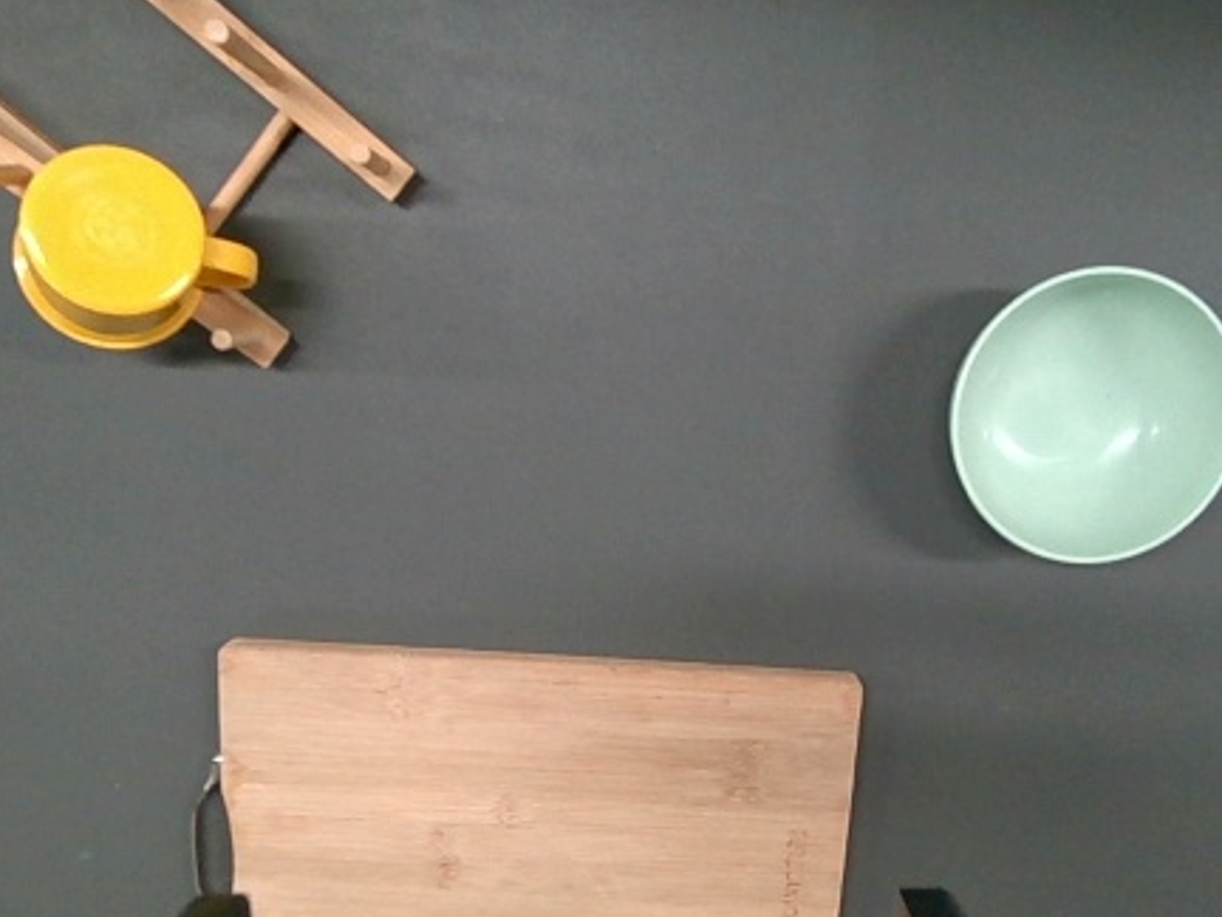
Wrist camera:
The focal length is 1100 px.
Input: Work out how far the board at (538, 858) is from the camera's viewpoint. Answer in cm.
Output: approximately 58.3 cm
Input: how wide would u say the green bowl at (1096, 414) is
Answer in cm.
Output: approximately 13.6 cm
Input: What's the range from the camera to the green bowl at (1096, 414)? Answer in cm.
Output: approximately 53.7 cm
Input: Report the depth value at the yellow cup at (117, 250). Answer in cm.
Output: approximately 42.6 cm
